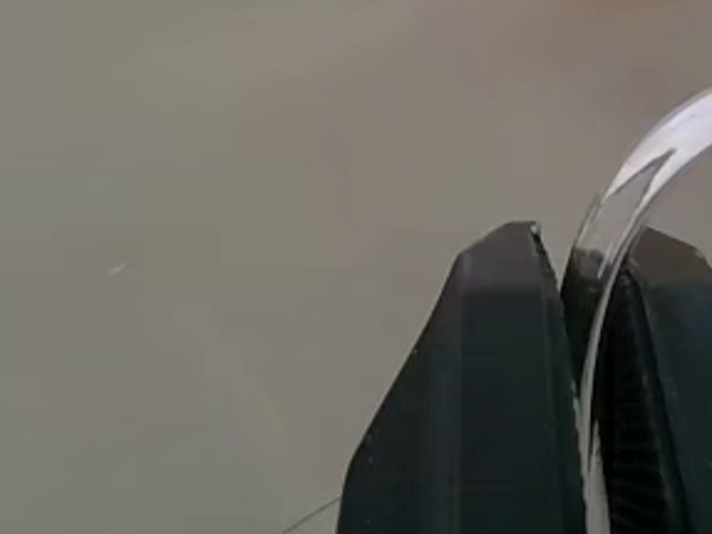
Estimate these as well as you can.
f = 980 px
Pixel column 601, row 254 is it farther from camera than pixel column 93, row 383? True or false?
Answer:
False
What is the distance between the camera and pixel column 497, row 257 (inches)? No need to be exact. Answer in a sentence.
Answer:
Pixel column 497, row 257 has a depth from the camera of 3 inches.
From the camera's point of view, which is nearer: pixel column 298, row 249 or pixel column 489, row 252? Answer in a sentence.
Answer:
Weighing pixel column 298, row 249 against pixel column 489, row 252 for camera distance, the nearer is pixel column 489, row 252.
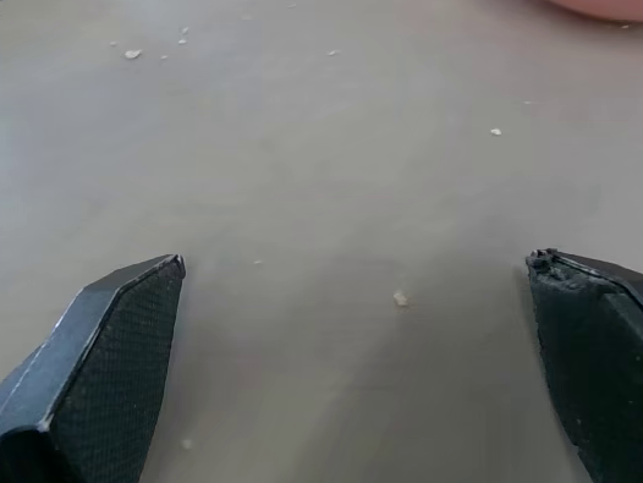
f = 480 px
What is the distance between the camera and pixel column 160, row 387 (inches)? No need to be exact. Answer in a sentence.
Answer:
Pixel column 160, row 387 has a depth from the camera of 3 inches.
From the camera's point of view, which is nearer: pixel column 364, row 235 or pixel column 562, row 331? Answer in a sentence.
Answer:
Weighing pixel column 364, row 235 against pixel column 562, row 331 for camera distance, the nearer is pixel column 562, row 331.
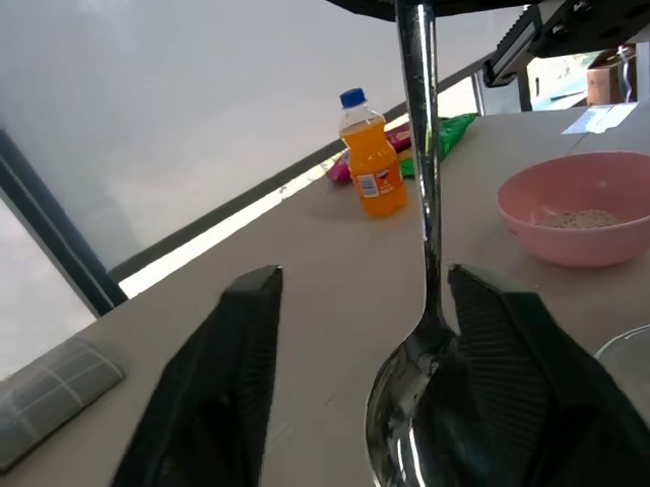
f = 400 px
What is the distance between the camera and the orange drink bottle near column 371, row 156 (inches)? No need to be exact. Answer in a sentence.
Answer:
The orange drink bottle near column 371, row 156 has a depth from the camera of 19 inches.
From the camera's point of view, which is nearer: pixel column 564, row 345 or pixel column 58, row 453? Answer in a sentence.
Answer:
Weighing pixel column 564, row 345 against pixel column 58, row 453 for camera distance, the nearer is pixel column 564, row 345.
